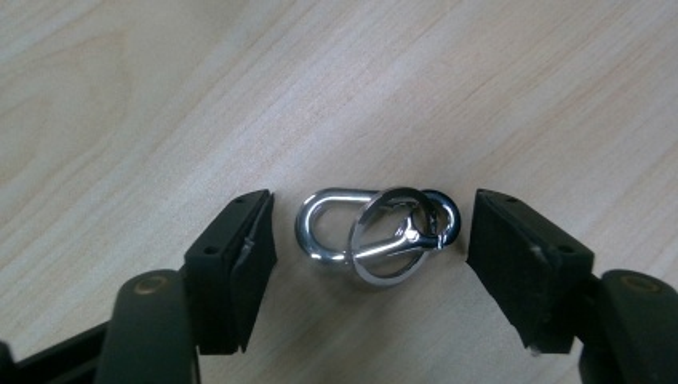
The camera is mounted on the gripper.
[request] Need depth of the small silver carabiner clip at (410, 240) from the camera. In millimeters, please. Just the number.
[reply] 102
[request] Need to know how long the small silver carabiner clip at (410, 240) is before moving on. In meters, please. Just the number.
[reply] 0.045
